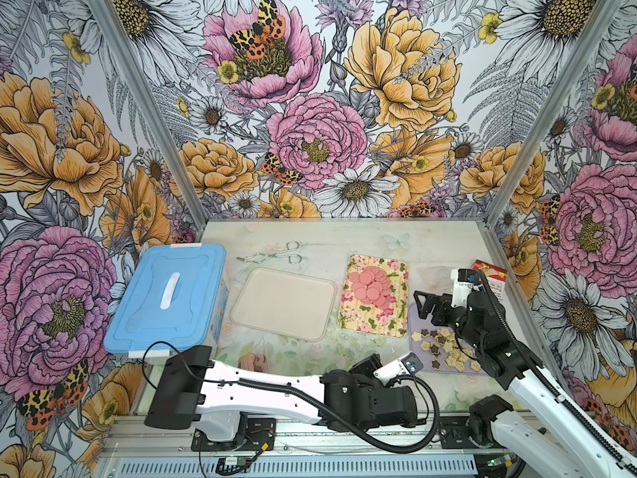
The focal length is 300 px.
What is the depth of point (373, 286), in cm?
102.1
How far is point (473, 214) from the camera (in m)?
1.279
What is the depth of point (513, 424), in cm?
61.7
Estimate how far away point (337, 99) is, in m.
0.916
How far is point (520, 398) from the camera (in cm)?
53.4
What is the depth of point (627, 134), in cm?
69.6
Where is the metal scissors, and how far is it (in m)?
(291, 247), 1.156 m
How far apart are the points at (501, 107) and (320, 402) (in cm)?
97.9
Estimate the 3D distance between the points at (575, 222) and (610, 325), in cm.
28.1
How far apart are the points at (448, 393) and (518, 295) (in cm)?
48.3
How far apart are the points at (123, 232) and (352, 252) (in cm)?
71.3
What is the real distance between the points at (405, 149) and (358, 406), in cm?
83.3
